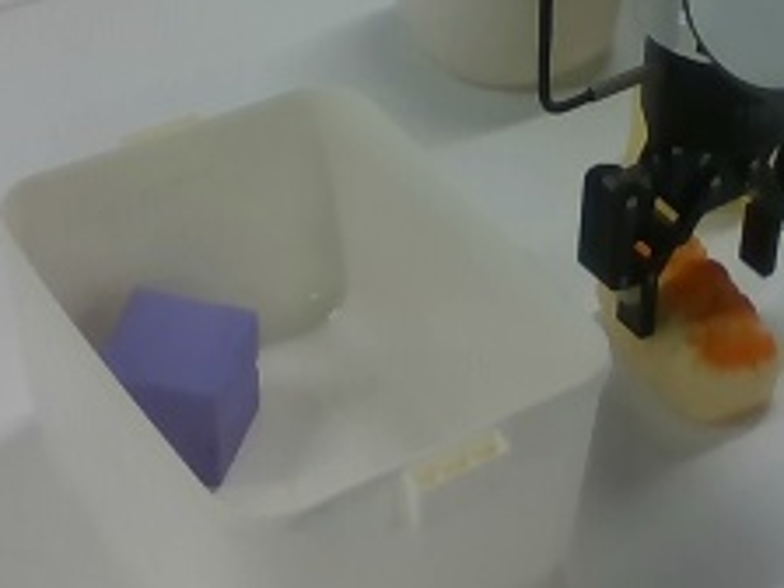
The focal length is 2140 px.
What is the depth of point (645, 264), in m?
1.022
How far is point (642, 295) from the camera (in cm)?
103.9
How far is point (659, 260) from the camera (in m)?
1.025
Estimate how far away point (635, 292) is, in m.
1.034
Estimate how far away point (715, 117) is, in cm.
97.3
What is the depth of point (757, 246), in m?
1.098
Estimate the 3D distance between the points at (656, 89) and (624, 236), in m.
0.071
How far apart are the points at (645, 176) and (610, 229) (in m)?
0.029
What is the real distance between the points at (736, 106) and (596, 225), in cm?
9.3
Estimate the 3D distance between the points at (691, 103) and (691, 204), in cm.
6.4
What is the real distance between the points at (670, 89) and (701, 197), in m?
0.064
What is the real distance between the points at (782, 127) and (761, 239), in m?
0.119
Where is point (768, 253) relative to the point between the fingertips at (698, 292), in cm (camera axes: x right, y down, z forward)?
3.6, -1.8, 1.0
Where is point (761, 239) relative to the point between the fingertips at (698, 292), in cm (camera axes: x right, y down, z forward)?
3.2, -2.6, 1.1
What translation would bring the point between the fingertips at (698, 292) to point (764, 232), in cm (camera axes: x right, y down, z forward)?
3.4, -3.0, 0.6
